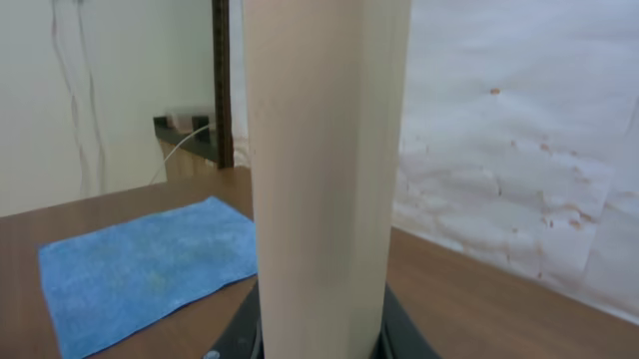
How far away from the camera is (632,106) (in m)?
0.350

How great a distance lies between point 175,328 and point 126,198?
47.1cm

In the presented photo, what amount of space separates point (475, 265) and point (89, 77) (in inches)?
62.14

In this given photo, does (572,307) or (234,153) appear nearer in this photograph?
(572,307)

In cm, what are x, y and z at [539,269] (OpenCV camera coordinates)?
(30.1, 11.9, 44.0)

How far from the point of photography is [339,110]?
0.053 metres

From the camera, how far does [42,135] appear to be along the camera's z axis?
129.6cm

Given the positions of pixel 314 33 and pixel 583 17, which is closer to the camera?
pixel 314 33

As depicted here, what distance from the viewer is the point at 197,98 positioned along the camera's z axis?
5.492 ft

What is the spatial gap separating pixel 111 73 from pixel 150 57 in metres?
0.181

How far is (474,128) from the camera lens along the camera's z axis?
1.547 feet

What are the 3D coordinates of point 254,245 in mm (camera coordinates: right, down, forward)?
(-104, 105, 534)

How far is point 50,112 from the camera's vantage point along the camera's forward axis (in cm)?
129.5

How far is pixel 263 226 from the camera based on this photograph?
0.064 metres

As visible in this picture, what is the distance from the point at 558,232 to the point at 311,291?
1.553 feet

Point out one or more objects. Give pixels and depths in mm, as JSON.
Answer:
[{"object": "pipette", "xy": [324, 170], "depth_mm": 56}]

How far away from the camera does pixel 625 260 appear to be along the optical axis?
1.231ft

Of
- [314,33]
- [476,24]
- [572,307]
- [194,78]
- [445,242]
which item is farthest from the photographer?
[194,78]
